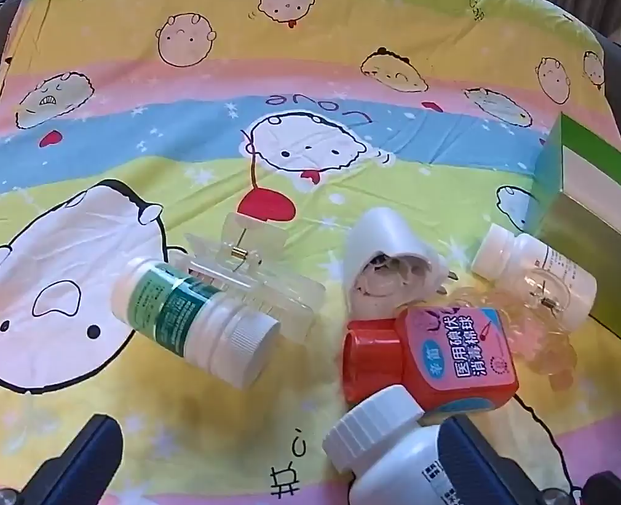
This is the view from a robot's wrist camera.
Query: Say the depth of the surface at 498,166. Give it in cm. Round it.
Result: 35 cm
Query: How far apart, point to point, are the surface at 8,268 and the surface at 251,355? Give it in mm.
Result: 184 mm
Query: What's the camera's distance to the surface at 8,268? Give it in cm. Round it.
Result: 19 cm
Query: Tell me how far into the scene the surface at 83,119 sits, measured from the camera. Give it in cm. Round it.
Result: 34 cm
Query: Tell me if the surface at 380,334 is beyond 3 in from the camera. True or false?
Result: true
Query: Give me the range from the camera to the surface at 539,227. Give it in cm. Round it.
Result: 22 cm
